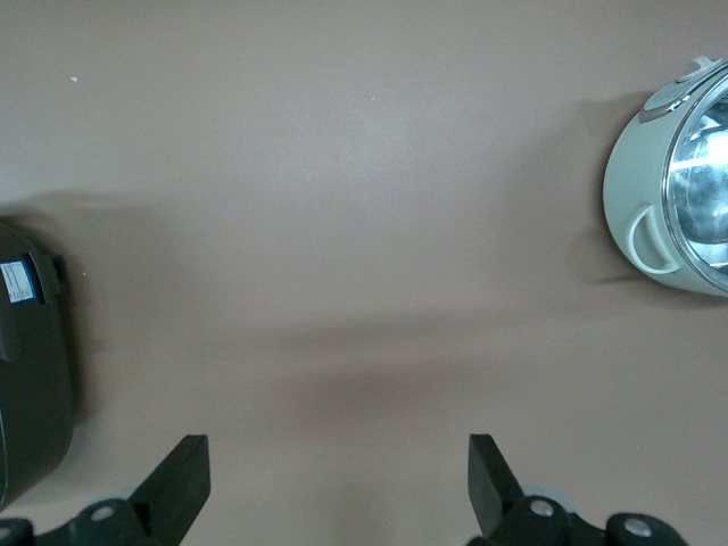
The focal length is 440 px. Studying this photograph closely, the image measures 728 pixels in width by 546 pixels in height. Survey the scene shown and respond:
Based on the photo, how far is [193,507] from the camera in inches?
5.37

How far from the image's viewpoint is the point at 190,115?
545mm

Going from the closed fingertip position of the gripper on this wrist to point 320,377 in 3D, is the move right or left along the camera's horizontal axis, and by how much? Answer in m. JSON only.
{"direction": "left", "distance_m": 0.052}

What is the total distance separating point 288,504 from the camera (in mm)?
609

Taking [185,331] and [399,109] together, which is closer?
[399,109]

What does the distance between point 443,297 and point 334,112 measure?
0.268m

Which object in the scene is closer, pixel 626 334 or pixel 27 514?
pixel 626 334

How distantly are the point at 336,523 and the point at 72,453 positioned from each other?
0.380m

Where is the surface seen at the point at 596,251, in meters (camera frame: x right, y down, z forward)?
(0.290, -0.033, 0.554)

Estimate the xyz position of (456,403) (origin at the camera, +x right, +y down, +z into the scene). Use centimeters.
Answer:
(11.8, 16.6, 58.4)

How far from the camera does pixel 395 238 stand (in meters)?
0.558

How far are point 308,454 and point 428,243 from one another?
0.326m

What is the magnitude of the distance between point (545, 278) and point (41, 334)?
0.613 metres

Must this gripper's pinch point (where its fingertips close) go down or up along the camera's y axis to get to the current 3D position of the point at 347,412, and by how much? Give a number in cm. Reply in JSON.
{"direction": "down", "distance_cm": 11.8}

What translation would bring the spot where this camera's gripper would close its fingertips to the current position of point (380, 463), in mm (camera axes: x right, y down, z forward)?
(28, 190, 433)

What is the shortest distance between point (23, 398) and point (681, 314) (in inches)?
30.99

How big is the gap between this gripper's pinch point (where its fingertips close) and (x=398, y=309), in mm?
409

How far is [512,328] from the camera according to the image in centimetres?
57.0

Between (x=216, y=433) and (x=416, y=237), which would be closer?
(x=416, y=237)

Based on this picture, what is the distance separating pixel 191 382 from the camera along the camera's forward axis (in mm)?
590

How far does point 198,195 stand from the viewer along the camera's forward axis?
1.829 ft

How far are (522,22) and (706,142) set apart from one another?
248mm

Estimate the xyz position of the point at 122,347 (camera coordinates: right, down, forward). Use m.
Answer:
(-0.328, 0.093, 0.586)

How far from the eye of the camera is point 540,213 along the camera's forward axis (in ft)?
1.804

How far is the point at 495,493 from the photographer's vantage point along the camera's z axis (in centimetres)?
11.6
